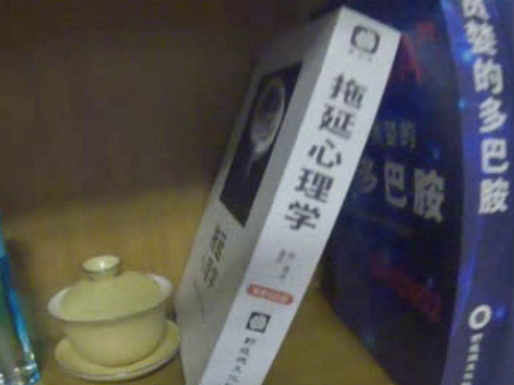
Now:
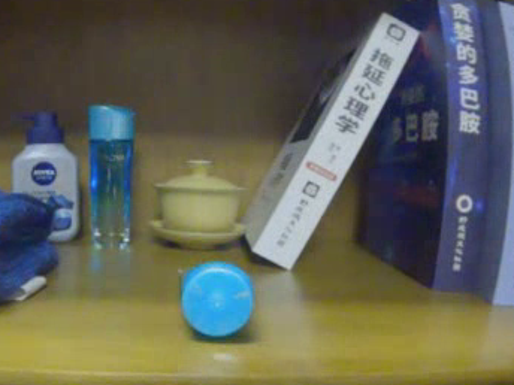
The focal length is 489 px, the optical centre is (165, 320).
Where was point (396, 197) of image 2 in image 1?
[376, 275]
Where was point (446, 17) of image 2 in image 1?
[452, 14]
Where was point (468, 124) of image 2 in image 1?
[492, 199]
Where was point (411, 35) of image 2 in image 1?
[389, 40]
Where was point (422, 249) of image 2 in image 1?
[417, 359]
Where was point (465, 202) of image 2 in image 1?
[481, 314]
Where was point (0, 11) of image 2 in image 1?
out of view
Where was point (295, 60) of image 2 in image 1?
[208, 68]
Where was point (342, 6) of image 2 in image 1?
out of view
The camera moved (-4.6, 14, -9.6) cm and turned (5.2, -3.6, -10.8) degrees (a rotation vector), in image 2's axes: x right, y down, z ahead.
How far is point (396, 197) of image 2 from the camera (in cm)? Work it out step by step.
In image 1: (376, 275)
Lens distortion: too large to triangulate
Depth ≈ 37.7 cm
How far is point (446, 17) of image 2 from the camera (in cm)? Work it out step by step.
In image 1: (452, 14)
Lens distortion: too large to triangulate
Depth ≈ 23.9 cm
